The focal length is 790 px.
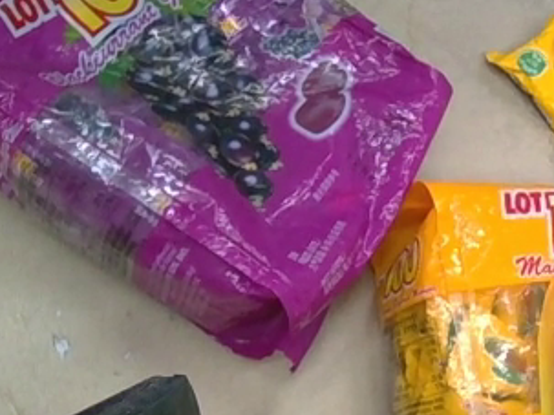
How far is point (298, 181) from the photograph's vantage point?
0.304 m

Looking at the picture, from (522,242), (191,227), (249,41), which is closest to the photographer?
(191,227)

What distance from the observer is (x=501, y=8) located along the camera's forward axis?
0.442m

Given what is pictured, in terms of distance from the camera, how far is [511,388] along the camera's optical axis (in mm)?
281

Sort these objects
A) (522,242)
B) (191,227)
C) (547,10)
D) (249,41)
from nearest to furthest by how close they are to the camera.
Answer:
1. (191,227)
2. (522,242)
3. (249,41)
4. (547,10)

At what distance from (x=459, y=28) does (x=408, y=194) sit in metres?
0.150

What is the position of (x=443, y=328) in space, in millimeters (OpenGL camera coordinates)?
(63, -46, -291)

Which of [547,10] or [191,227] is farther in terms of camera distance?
[547,10]

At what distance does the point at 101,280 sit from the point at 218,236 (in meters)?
0.070

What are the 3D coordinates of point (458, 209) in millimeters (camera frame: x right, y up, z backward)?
(70, -1, -300)

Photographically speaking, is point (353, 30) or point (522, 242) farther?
point (353, 30)

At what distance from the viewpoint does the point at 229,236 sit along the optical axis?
10.79 inches

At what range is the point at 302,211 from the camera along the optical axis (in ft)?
0.972

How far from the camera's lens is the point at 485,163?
39.6cm

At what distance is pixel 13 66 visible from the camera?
0.942 ft

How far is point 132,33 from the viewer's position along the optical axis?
1.009ft

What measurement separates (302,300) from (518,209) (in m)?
0.098

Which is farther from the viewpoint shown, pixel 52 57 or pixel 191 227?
pixel 52 57

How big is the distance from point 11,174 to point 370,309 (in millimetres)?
148

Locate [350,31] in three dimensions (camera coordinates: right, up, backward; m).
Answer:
(0.031, 0.073, -0.333)

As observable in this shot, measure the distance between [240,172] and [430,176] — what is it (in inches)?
4.74

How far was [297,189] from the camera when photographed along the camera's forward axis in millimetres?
303

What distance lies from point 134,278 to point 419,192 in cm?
11.2
